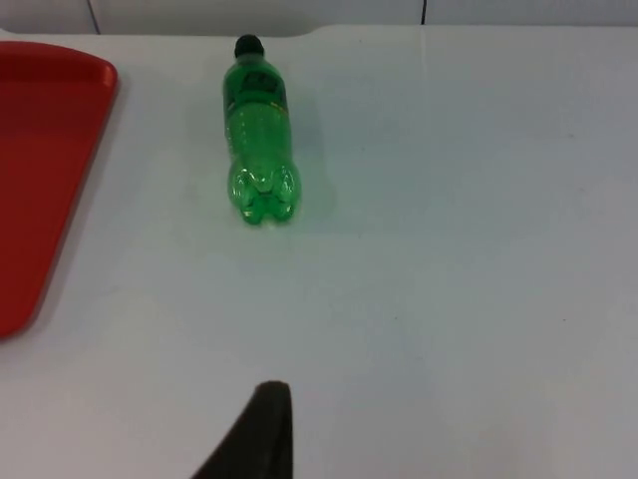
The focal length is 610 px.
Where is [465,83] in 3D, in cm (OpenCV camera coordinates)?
(15.6, -18.4, 64.9)

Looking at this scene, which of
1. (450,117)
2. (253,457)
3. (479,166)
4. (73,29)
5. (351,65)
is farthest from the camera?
(73,29)

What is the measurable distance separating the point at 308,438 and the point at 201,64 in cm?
45.4

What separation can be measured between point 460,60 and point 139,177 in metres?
0.370

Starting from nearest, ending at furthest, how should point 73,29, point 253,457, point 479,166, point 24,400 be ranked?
point 253,457
point 24,400
point 479,166
point 73,29

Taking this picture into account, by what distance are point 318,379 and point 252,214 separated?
6.24 inches

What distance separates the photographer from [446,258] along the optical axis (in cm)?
49.4

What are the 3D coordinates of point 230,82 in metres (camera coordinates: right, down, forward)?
(-0.080, -0.161, 0.563)

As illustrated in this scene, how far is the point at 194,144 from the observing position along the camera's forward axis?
59.4cm

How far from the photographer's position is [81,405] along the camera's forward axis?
419 millimetres

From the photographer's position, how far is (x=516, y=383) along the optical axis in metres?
0.421

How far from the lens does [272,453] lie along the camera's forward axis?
8.6 cm

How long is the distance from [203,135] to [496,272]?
0.311 metres

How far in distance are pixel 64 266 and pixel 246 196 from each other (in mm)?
159

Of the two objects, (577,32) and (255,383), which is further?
(577,32)

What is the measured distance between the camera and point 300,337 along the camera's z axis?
0.449 meters

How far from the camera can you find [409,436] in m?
0.398

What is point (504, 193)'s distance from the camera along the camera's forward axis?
541 millimetres

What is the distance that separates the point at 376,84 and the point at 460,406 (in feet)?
1.232

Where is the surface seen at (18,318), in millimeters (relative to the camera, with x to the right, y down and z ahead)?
(-221, 46, 454)

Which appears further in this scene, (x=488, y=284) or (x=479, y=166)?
(x=479, y=166)

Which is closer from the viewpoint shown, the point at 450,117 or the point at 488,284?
the point at 488,284

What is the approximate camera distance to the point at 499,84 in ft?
2.120
